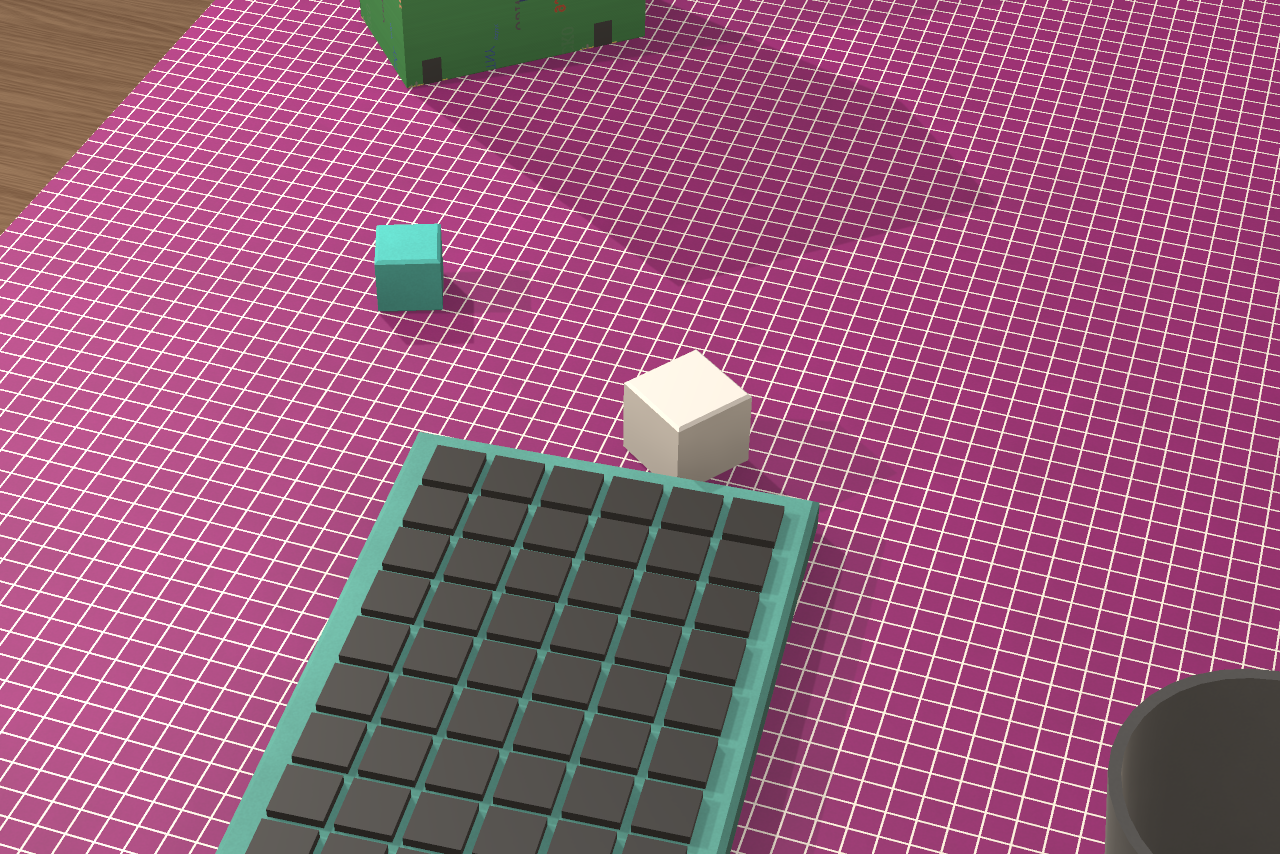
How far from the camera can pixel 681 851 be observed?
1.894ft

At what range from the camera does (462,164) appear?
2.750 feet

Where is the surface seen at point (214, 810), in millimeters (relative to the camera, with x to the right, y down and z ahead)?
(-117, 105, 607)

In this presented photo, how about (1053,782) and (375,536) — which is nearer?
(1053,782)

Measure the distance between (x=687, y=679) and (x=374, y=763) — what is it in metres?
0.09

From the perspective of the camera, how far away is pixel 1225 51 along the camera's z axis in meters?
0.91

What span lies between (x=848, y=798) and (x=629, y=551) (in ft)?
0.33

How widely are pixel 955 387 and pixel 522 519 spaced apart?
0.542 ft

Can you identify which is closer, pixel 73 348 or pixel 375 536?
pixel 375 536

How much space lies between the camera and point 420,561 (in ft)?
2.15

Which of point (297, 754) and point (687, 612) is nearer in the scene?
point (297, 754)

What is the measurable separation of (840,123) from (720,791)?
0.35 m

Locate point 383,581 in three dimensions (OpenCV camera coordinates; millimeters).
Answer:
(-75, 45, 649)

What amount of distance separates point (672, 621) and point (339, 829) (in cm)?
11.7

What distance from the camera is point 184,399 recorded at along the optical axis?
0.73m

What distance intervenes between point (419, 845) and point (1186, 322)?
34.7 centimetres

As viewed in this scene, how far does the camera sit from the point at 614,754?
602mm

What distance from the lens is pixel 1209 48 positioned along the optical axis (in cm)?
90.6

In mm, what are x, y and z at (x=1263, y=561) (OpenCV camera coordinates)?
(193, 42, 684)

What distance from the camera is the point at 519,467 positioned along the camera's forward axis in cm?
68.7

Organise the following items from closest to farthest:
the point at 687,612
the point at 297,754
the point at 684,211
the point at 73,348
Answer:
the point at 297,754
the point at 687,612
the point at 73,348
the point at 684,211

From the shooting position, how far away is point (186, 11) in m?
2.39

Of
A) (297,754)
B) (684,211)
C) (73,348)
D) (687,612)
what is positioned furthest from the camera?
(684,211)
